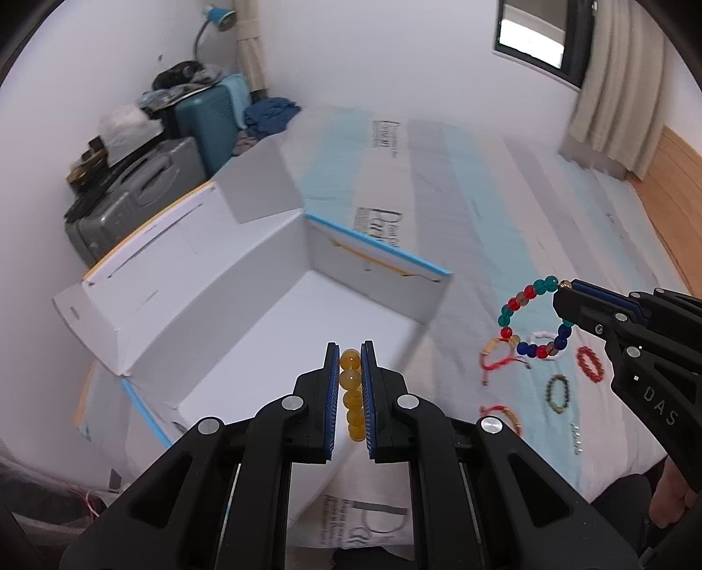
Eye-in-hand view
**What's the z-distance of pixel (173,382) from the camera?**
about 282 mm

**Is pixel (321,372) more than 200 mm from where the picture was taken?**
nope

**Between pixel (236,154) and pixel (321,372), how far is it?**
about 989 mm

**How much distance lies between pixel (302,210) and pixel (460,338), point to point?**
about 306 mm

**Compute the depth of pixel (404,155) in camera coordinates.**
about 796 mm

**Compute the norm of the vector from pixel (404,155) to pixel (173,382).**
about 861 mm

